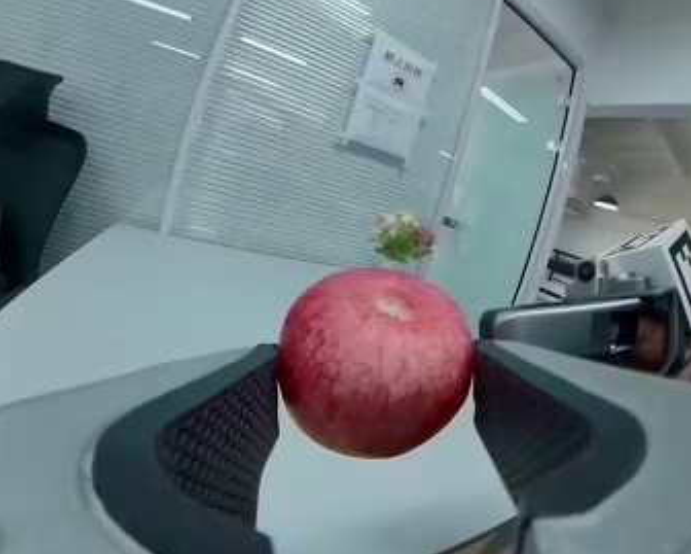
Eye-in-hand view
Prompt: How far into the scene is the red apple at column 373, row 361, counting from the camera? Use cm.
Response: 9.3 centimeters

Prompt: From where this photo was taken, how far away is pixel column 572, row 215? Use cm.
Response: 451.8 centimeters

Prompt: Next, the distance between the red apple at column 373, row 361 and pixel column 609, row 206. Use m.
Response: 5.905 meters

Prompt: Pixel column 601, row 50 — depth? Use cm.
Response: 148.3 centimeters

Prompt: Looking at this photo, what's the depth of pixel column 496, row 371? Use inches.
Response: 3.3 inches

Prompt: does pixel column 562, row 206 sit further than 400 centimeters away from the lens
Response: no

